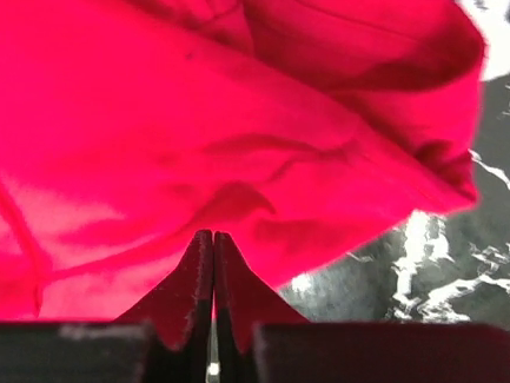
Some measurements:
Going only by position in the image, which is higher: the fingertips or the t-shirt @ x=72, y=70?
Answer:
In the image, the t-shirt @ x=72, y=70 appears higher than the fingertips.
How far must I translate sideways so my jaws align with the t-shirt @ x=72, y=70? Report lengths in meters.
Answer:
About 0.037 m to the left.
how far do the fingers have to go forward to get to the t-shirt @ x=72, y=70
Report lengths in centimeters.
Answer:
2.2 cm ahead.
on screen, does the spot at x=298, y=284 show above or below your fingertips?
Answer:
In the picture, the spot at x=298, y=284 is below the fingertips.
